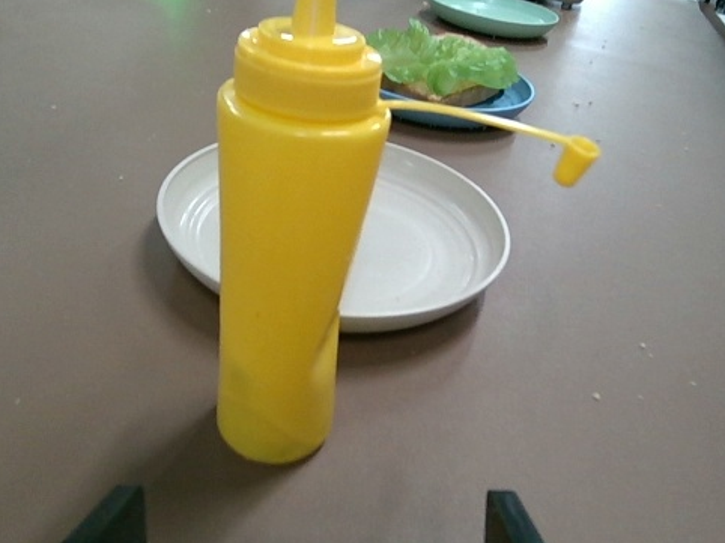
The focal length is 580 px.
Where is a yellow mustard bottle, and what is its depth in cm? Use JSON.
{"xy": [303, 118], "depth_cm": 13.7}
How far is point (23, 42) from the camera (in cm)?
53.5
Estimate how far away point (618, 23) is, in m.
1.044
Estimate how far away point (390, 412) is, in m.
0.250
